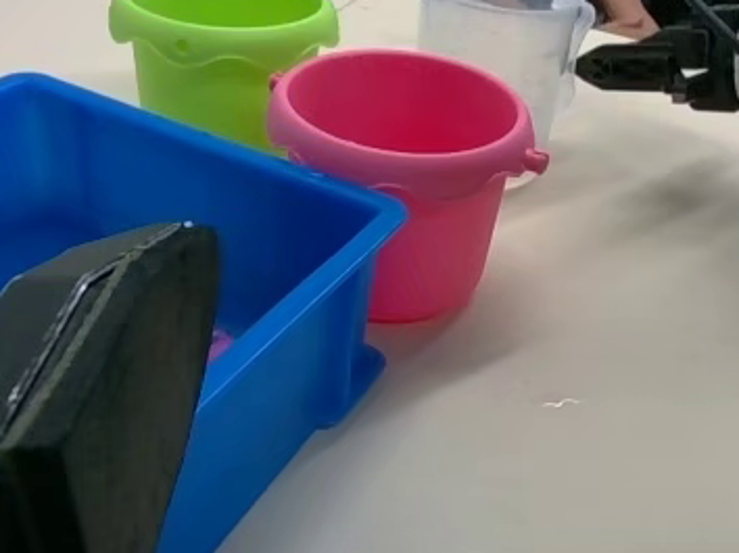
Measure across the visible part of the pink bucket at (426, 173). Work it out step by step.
True size ≈ 12.7 cm
Endpoints: (357, 50), (482, 272)
Size in the image = √((482 − 357)² + (272 − 50)²) = 255 px
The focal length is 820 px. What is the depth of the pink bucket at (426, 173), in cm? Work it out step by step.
Depth = focal length × true size ÷ size in the image = 820 × 12.7 ÷ 255 = 40.8 cm
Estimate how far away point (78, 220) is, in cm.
39.3
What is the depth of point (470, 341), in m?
0.381
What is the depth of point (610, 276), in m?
0.441
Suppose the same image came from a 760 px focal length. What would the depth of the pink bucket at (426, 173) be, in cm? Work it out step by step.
Depth = focal length × true size ÷ size in the image = 760 × 12.7 ÷ 255 = 37.9 cm
